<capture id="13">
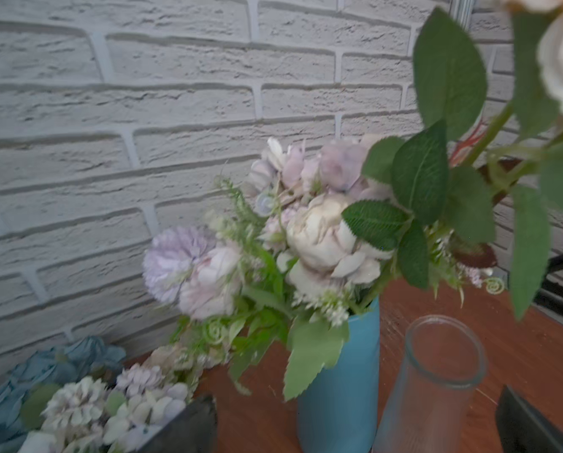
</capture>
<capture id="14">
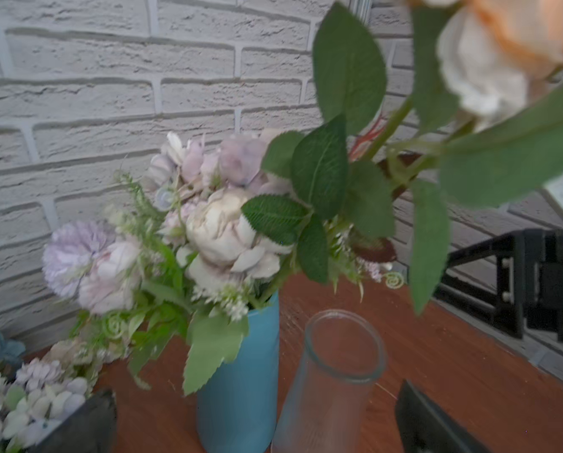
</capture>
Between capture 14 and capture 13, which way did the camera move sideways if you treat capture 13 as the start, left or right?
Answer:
Right
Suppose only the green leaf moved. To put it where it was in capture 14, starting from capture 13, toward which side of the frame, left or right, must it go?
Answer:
Left
